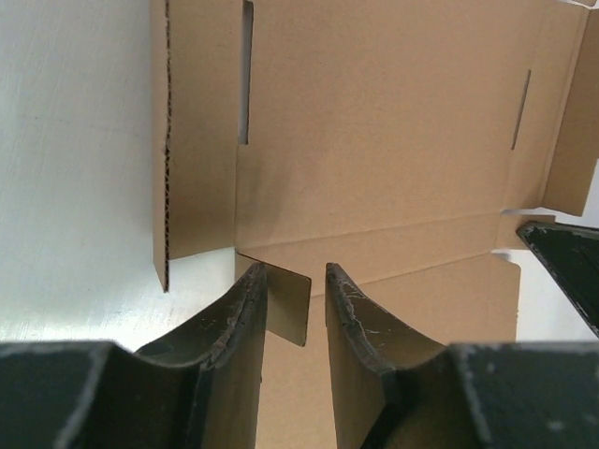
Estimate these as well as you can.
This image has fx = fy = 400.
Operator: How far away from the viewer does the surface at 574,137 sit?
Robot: 269 millimetres.
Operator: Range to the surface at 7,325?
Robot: 124 millimetres.
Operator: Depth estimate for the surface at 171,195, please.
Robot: 135 millimetres.
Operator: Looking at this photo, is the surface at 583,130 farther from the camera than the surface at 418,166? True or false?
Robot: True.
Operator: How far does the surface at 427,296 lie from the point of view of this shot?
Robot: 237 millimetres.
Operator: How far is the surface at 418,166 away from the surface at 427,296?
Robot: 79 millimetres.
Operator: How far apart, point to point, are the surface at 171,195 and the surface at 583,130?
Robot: 269 millimetres.
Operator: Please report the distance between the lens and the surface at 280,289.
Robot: 152 millimetres.
